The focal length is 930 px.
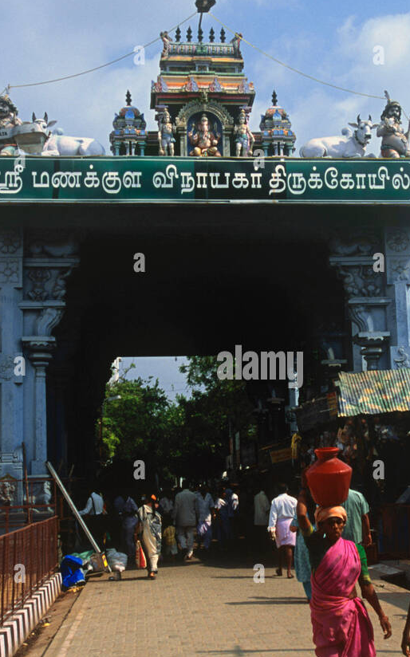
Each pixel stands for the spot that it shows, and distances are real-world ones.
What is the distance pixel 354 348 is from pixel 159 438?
5373 centimetres

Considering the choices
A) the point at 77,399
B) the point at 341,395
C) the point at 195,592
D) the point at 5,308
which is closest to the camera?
the point at 195,592

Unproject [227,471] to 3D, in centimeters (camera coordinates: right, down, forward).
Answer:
(128, 815, 5234)

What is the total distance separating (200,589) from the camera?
15.6 m

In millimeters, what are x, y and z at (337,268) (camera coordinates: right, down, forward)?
(3264, -1477, 22777)

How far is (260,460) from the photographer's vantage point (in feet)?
97.2

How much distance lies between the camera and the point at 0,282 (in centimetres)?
2221

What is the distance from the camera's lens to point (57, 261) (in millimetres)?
22486

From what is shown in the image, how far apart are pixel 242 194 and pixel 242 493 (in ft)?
40.4

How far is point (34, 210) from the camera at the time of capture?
72.2 ft

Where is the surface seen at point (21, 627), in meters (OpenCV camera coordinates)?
(-2.18, 3.53, 10.86)

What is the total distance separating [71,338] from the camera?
1104 inches

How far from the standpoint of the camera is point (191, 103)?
24.1 m

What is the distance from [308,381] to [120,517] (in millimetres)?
7093

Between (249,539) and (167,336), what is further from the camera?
(167,336)

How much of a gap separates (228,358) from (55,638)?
102ft

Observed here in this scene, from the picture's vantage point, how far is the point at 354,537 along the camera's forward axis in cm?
841

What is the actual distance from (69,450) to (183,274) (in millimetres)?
8952

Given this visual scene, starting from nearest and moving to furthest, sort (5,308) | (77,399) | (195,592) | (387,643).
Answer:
1. (387,643)
2. (195,592)
3. (5,308)
4. (77,399)

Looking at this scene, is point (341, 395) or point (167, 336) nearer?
point (341, 395)

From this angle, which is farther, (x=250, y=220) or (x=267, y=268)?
(x=267, y=268)

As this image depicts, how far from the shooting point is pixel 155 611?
13083 millimetres

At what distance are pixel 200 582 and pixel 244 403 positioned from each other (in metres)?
30.4
